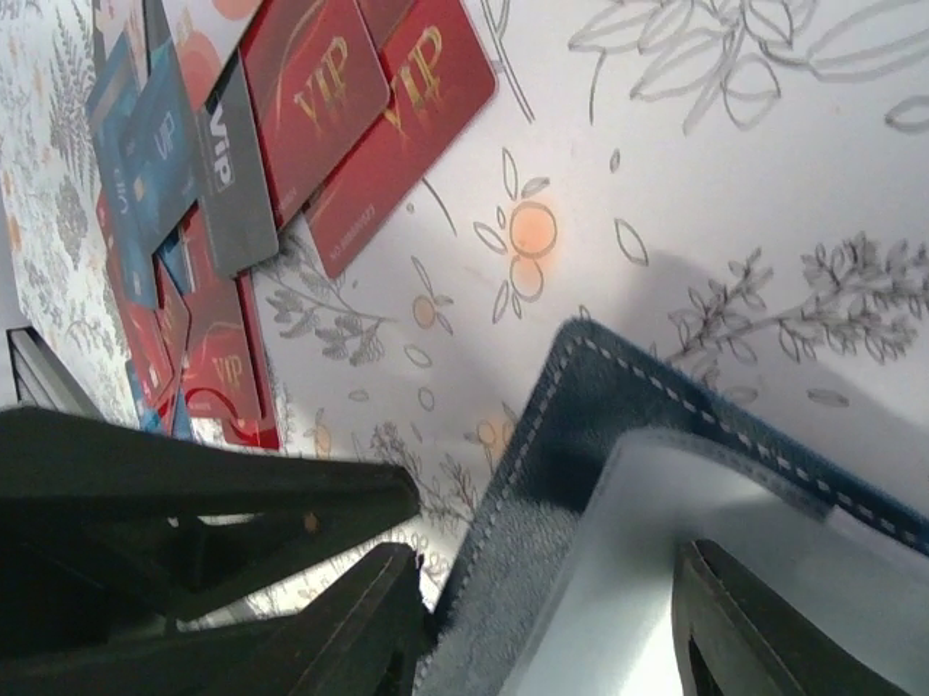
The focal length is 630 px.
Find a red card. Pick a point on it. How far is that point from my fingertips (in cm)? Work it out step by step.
Where the fingertips would meet: pixel (553, 575), depth ~ 9.5 cm
Red card: pixel (219, 380), depth ~ 25.5 cm
Forward = object depth - fingertip depth = 25.5 - 9.5 = 16.0 cm
Right of the fingertips ~ -13.4 cm
Down from the fingertips ~ -2.3 cm
Straight-line distance = sqrt(forward**2 + right**2 + down**2) = sqrt(16.0**2 + (-13.4)**2 + (-2.3)**2) = 21.0 cm
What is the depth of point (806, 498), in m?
0.087
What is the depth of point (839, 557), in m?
0.086
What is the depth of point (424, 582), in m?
0.178
